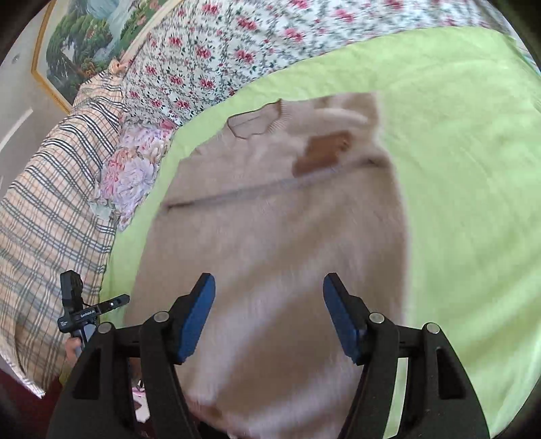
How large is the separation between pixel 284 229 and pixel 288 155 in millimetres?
114

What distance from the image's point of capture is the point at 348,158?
210 mm

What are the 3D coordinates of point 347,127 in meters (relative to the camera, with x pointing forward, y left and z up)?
(0.245, -0.105, 0.130)

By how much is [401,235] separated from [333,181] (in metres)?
0.104

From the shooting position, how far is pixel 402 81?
22.6cm

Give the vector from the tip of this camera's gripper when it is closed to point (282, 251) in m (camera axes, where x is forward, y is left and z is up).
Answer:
(0.080, -0.012, 0.010)

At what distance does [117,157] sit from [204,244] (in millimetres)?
608

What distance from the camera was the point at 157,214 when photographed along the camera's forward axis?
1.253 ft

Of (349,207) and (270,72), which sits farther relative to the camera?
(270,72)

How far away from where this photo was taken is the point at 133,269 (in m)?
0.390

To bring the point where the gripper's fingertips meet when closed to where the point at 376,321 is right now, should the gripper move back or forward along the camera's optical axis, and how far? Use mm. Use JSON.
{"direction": "back", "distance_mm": 60}

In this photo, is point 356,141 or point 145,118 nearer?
point 356,141

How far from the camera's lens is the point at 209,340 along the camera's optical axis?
0.192 m

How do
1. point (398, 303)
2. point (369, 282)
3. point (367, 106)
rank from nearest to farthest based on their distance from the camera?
point (398, 303) → point (369, 282) → point (367, 106)

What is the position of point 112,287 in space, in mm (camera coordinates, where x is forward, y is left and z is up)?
(409, 401, -162)

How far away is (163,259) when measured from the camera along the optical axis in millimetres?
298

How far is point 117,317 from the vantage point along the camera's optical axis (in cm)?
30.4

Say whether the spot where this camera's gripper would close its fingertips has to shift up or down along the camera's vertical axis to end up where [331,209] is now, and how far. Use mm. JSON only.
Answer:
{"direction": "up", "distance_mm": 51}

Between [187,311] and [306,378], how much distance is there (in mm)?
104

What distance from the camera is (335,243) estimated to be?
0.174m

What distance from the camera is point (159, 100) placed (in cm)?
53.9

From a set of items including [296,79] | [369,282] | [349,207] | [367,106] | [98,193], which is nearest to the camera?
[369,282]

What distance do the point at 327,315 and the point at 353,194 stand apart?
11.4 cm

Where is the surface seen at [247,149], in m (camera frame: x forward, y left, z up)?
(0.342, 0.037, 0.129)

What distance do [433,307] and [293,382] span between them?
0.113 metres

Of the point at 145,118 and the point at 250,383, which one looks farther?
the point at 145,118

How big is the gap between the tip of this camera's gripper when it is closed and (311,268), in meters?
0.059
